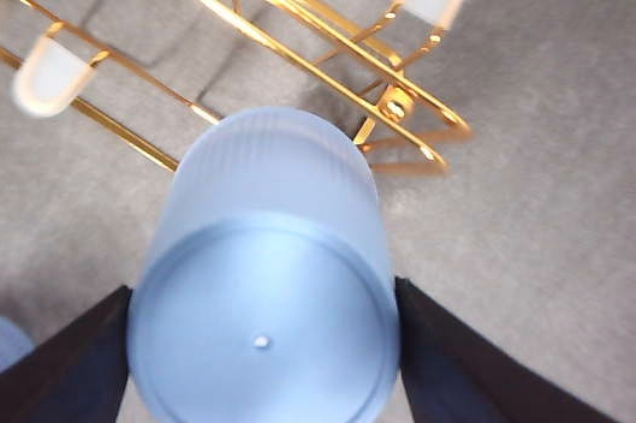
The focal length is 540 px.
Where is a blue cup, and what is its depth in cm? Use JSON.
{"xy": [263, 317], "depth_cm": 10.8}
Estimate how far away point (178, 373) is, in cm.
11.0
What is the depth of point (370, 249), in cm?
11.2
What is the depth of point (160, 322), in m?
0.108
